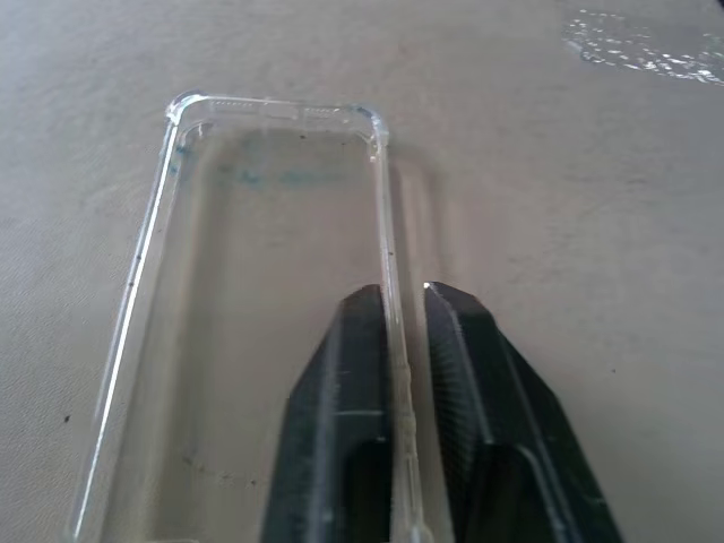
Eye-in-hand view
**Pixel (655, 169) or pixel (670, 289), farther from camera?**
Pixel (655, 169).

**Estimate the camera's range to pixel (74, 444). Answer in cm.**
Approx. 8.4 cm.

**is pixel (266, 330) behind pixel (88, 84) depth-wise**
No.

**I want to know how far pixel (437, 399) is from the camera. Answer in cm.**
Approx. 8.3 cm.

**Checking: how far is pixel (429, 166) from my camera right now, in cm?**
Approx. 12.8 cm.

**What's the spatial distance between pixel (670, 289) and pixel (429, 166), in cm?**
Approx. 7.1 cm.

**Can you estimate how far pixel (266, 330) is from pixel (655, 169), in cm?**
Approx. 12.7 cm.

